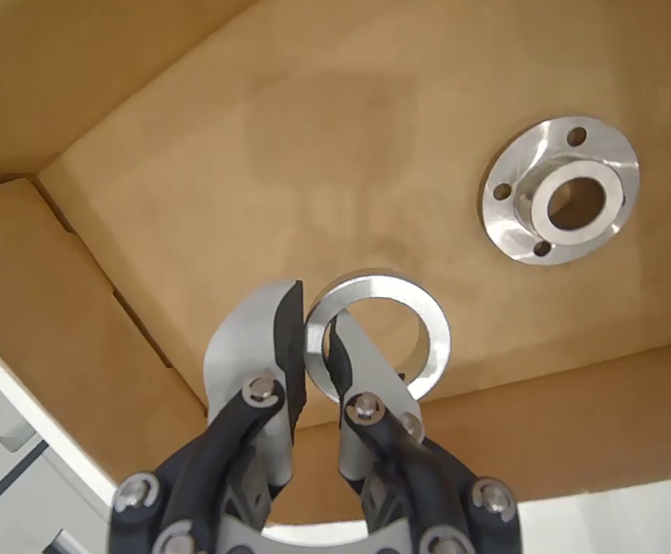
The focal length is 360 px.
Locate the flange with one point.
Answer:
[600, 154]

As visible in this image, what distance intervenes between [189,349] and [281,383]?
0.134 m

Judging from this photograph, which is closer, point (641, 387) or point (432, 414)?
point (641, 387)

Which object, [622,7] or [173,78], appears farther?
[173,78]

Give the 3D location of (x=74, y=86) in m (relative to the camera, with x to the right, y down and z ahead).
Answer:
(-0.100, -0.074, 0.132)

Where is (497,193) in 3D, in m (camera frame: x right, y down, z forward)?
(0.064, -0.033, 0.147)

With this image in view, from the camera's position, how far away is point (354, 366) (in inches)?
4.11

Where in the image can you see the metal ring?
[432,337]

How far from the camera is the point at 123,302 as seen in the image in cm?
19.8

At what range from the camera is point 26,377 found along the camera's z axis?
0.146 m

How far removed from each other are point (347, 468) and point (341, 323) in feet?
0.152

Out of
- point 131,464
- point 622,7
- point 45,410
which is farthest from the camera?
point 131,464

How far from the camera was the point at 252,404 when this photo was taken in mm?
79

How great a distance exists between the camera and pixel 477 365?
180mm

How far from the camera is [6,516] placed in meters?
0.402

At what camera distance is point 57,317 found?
16.6cm

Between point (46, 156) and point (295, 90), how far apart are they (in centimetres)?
12.6

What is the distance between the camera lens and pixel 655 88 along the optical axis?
0.127 m

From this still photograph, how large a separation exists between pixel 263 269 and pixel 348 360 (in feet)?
0.286
